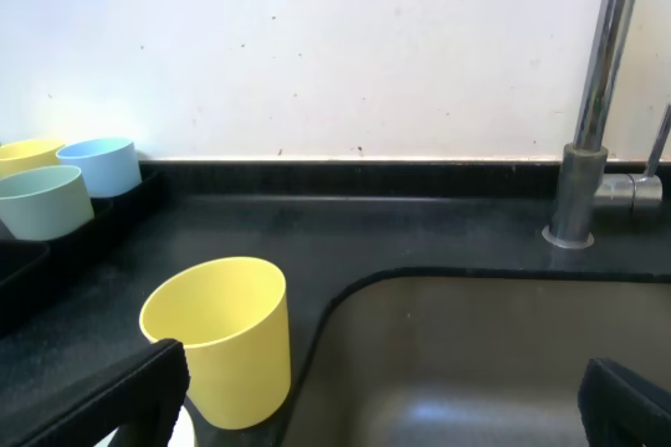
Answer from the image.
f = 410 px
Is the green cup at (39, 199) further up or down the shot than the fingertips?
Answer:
Up.
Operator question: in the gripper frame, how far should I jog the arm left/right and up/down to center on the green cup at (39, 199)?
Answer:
30.7 centimetres to the left; 7.0 centimetres down.
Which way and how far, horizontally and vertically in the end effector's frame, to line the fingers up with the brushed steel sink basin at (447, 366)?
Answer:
5.8 centimetres to the right; 22.8 centimetres down.
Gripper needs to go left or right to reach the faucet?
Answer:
Right.
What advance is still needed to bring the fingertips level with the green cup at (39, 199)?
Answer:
~24.9 centimetres.
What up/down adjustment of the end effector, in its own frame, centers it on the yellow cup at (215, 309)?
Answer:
9.2 centimetres down.
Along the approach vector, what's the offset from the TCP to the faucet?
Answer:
~27.2 centimetres.
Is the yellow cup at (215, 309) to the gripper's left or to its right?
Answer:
Left.
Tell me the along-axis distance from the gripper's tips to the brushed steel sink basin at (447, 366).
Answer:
~21.3 centimetres.
